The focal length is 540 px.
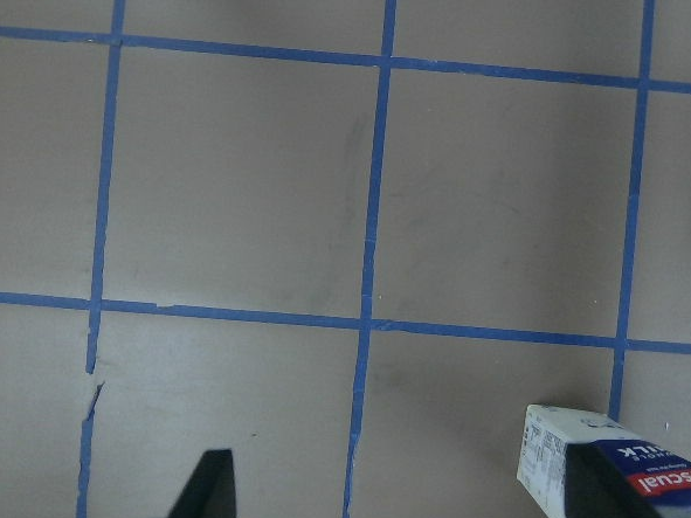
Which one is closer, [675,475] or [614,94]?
[675,475]

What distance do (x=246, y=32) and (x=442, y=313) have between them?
0.310 meters

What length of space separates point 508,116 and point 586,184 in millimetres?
95

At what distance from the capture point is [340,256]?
49.4cm

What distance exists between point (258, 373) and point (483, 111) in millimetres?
315

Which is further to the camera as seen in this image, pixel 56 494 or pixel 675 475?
pixel 56 494

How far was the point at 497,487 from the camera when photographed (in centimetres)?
50.0

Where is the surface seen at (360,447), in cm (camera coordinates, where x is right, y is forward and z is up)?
(1.4, 50.0, -17.4)

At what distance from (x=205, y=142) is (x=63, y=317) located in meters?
0.205

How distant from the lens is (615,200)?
0.489 metres

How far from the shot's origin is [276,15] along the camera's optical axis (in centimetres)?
48.6

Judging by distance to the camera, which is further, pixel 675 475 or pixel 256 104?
pixel 256 104

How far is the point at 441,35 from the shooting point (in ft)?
1.593

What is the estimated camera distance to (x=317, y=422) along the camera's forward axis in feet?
1.638

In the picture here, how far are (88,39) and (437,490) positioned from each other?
51.9 cm

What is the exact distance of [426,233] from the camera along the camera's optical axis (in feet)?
1.615

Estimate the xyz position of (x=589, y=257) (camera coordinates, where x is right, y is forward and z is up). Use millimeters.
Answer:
(225, 492, 1)

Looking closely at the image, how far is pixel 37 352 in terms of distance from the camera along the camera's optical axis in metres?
0.499

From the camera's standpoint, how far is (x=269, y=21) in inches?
19.14

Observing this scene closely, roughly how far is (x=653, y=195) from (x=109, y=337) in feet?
1.687

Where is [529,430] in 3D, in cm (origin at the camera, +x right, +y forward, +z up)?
(16.6, 48.5, -15.6)
